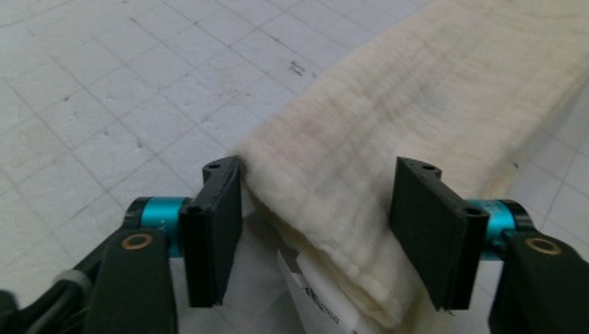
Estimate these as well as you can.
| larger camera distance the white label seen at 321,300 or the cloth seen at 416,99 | the cloth |
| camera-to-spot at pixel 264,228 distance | 106 mm |
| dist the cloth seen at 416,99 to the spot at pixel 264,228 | 70 mm |
